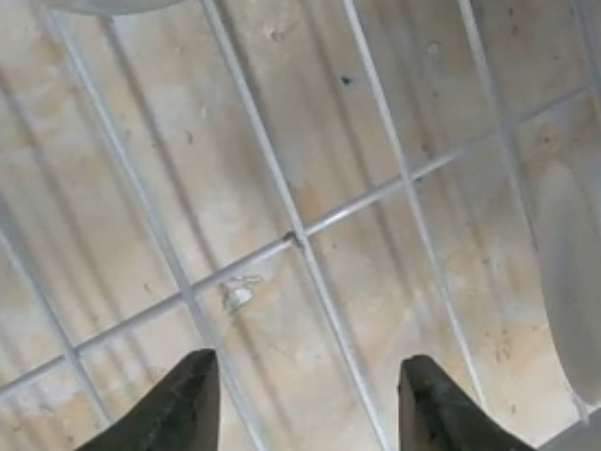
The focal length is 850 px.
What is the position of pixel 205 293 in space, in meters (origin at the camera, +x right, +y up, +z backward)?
(-0.025, -0.018, -0.225)

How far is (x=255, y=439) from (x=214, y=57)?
4.13 inches

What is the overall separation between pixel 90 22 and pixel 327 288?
0.093m

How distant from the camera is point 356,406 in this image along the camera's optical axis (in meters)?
0.248

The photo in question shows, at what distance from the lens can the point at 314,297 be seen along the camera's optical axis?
0.236m

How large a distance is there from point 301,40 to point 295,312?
0.073 meters

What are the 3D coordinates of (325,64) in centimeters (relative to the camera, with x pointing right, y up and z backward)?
(0.6, 4.1, -22.2)

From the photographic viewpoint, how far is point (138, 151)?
0.691 feet

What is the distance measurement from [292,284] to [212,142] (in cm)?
4.5

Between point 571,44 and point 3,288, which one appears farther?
point 571,44

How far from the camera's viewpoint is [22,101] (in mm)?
199

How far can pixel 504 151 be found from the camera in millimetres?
246

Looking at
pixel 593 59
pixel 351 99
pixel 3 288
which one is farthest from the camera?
pixel 593 59

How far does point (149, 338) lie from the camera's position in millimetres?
222

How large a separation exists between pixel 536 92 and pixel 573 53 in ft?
0.053

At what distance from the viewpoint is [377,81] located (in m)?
0.228

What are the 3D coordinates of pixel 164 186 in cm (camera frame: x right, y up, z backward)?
(-3.4, 1.0, -21.5)

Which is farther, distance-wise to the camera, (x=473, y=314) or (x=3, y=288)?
(x=473, y=314)

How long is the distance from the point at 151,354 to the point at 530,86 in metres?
0.130

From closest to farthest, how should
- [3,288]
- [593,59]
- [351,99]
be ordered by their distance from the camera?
[3,288]
[351,99]
[593,59]

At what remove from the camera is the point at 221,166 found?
21.8 centimetres

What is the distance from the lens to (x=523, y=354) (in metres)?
0.265
